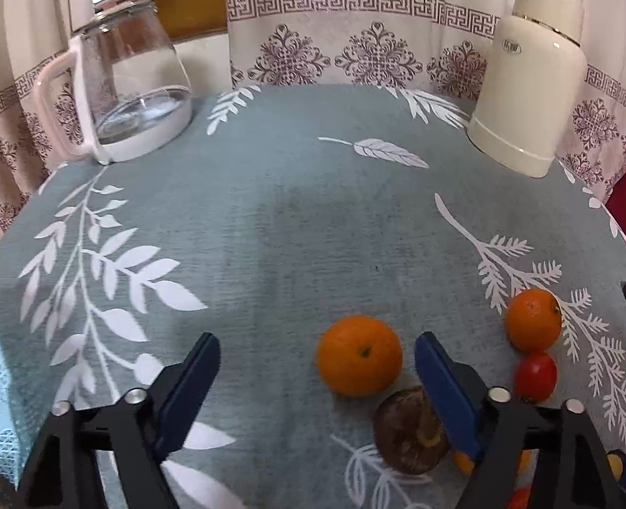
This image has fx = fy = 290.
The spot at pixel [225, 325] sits 16 cm from the camera.
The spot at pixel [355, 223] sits 21 cm from the camera.
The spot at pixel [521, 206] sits 23 cm from the camera.
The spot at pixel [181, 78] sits 31 cm from the camera.
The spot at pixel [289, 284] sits 18 cm from the camera.
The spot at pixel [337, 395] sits 13 cm from the camera.
